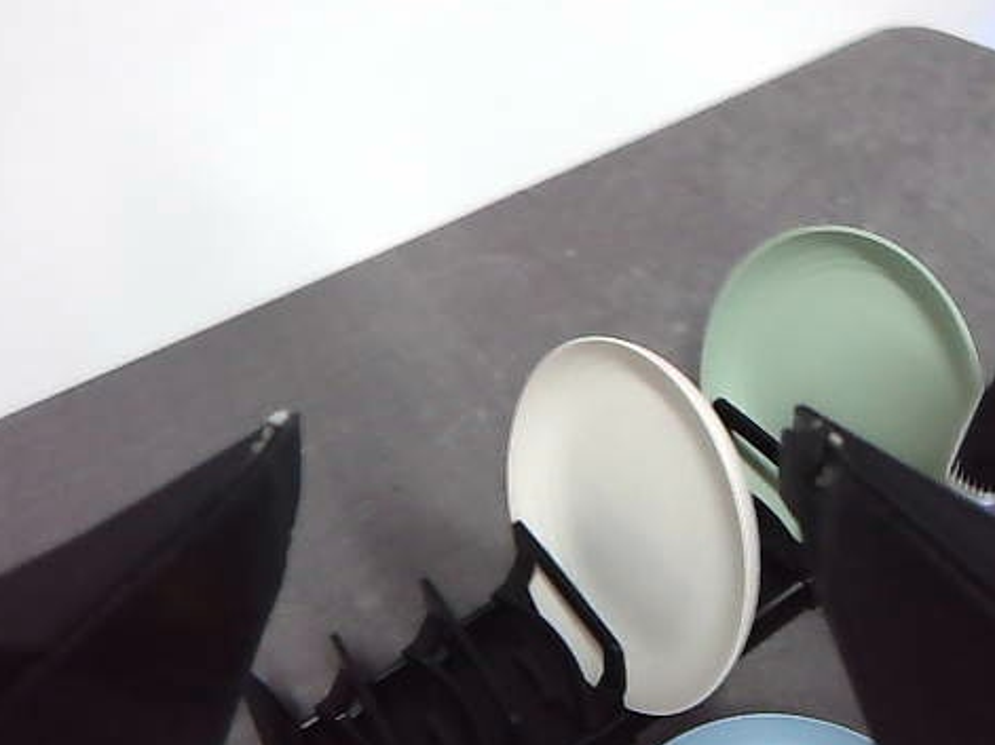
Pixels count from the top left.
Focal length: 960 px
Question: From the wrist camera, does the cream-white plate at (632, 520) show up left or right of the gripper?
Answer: I'd say right.

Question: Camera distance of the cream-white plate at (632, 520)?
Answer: The camera is 54.2 cm from the cream-white plate at (632, 520).

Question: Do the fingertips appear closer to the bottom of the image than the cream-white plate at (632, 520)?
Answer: No.

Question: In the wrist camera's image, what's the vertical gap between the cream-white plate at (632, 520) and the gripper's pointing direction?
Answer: I'd say 26.2 cm down.

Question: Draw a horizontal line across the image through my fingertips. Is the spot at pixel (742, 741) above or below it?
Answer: In the image, the spot at pixel (742, 741) is below the fingertips.

